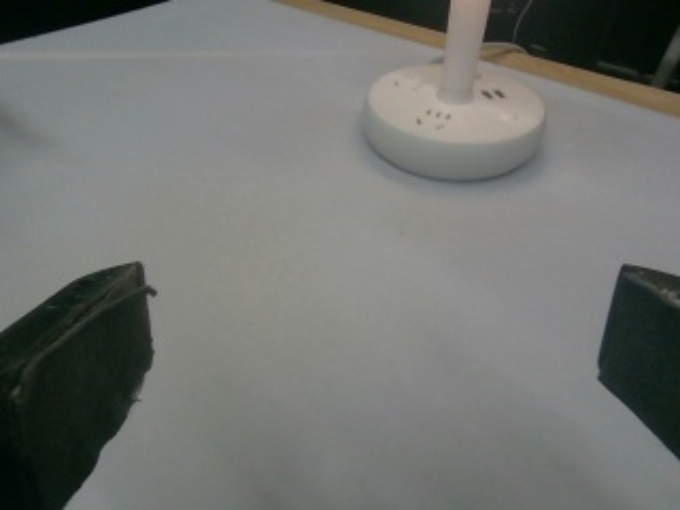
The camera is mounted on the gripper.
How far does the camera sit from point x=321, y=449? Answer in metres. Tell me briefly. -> The z-distance from the camera to point x=321, y=449 is 0.17 m.
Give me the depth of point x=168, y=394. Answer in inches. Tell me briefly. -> Point x=168, y=394 has a depth from the camera of 7 in.
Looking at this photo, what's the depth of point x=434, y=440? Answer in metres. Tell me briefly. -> Point x=434, y=440 appears at a camera distance of 0.17 m.
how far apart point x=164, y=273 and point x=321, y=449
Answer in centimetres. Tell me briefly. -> The estimated distance from point x=321, y=449 to point x=164, y=273 is 12 cm.
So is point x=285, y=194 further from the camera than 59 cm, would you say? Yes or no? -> no
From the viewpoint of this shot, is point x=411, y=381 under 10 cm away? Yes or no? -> no
